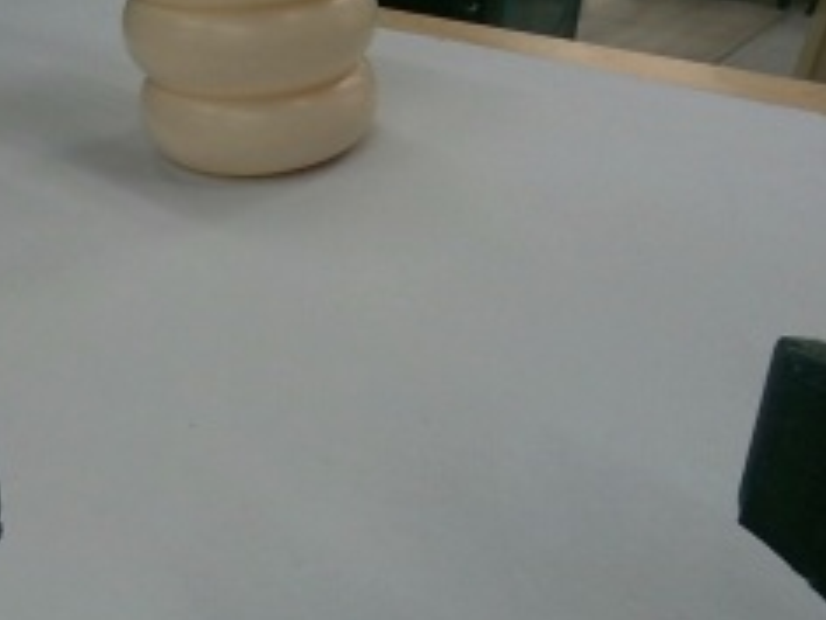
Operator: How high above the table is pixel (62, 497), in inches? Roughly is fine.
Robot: Its height is 0 in.
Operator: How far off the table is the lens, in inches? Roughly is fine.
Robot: It's 5 in up.
